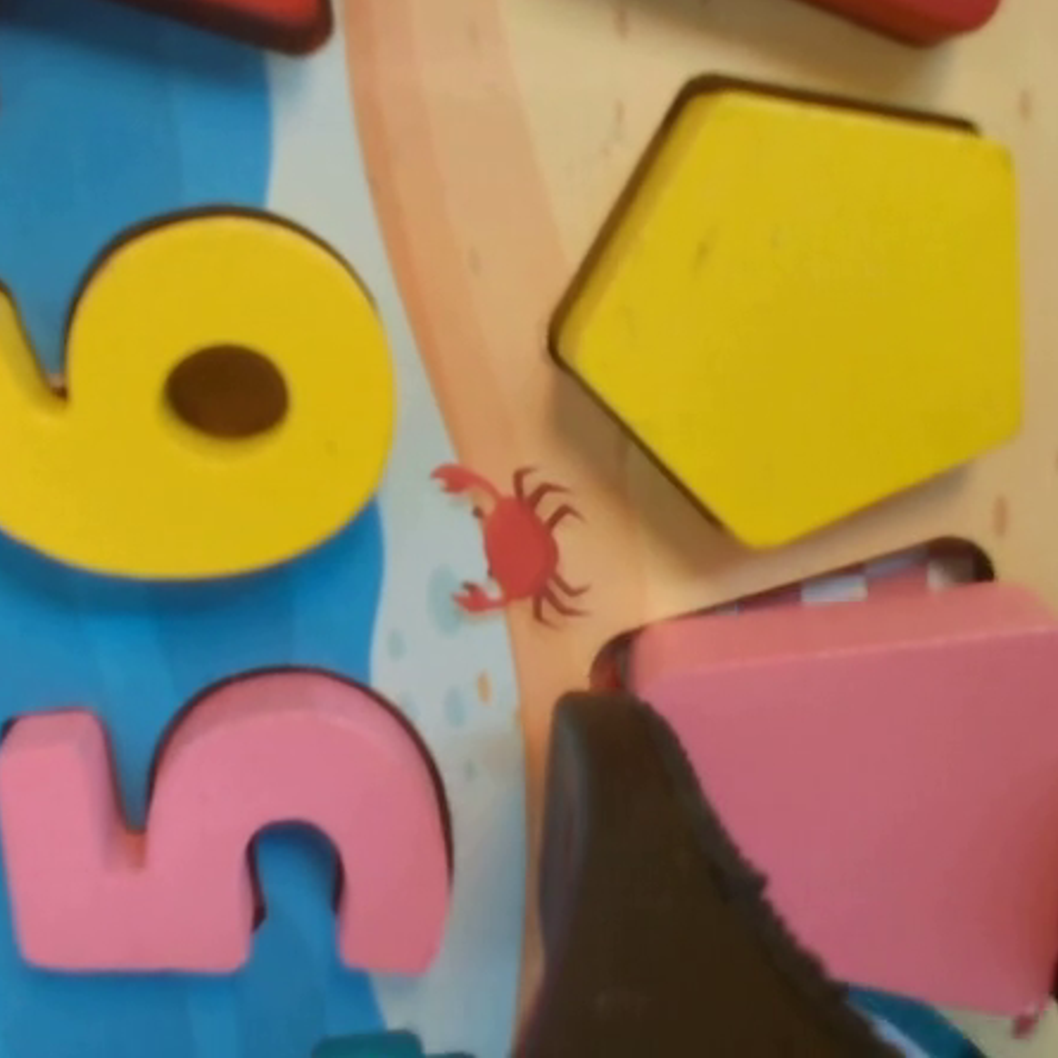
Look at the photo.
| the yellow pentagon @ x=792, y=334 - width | 3.5 centimeters |
